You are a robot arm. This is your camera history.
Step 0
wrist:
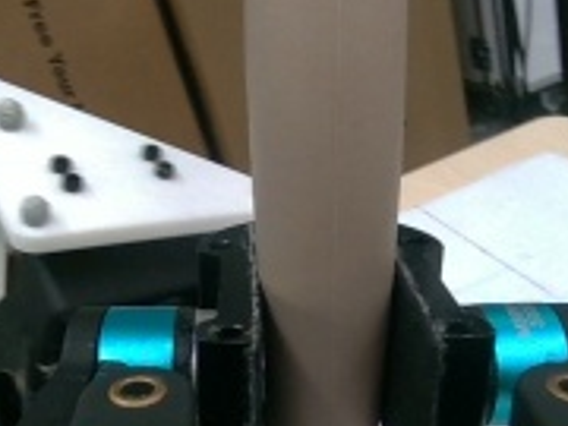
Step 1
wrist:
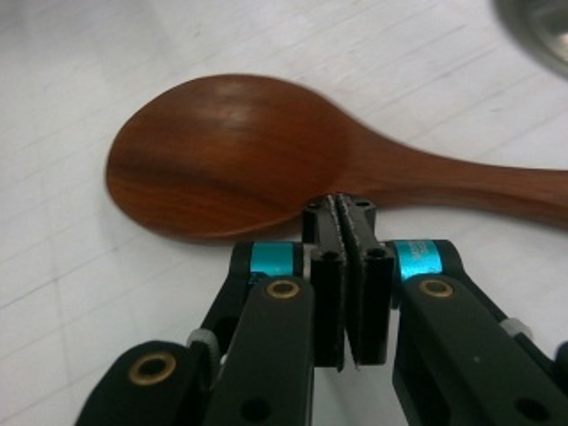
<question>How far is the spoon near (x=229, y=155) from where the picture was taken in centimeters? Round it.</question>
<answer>13</answer>
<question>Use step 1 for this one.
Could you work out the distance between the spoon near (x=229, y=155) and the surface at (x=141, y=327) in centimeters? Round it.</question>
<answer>6</answer>
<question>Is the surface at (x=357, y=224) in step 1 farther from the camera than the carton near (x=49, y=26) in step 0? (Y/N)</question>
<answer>N.</answer>
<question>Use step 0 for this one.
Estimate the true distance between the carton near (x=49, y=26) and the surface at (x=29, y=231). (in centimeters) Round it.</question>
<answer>178</answer>
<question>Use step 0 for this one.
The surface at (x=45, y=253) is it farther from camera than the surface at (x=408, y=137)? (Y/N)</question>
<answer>N.</answer>
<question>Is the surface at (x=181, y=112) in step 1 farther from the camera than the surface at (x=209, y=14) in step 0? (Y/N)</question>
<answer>N.</answer>
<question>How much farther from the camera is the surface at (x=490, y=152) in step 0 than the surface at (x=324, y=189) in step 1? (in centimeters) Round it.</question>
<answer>59</answer>
